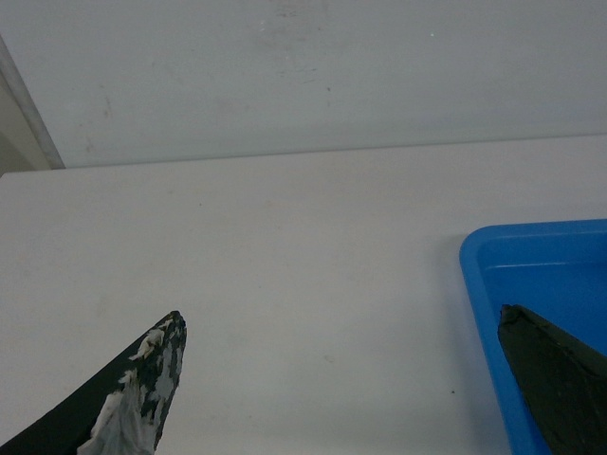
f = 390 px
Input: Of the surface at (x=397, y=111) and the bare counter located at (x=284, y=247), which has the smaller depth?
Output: bare counter located at (x=284, y=247)
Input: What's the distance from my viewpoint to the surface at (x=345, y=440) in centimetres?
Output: 25.7
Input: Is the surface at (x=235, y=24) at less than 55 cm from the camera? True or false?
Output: True.
